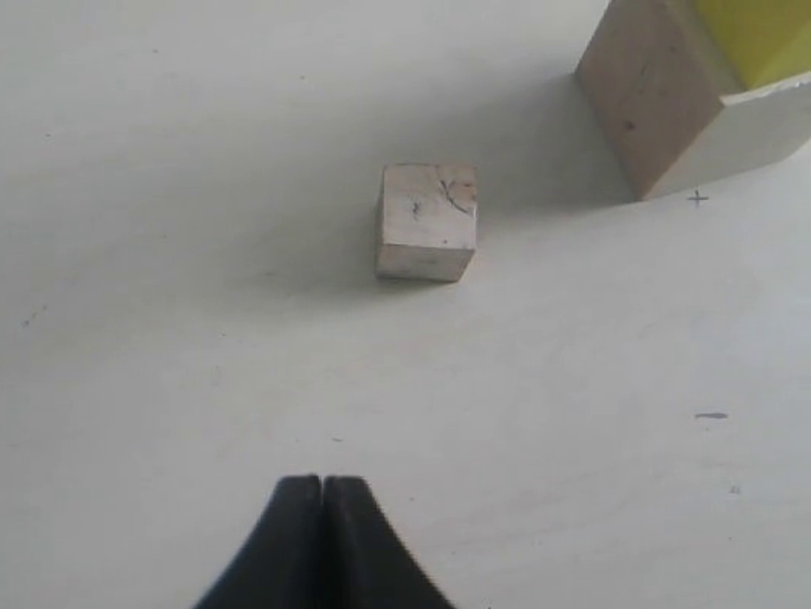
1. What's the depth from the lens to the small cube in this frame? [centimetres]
Estimated at 31.8cm.
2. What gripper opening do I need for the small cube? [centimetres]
Close to 4.1cm.
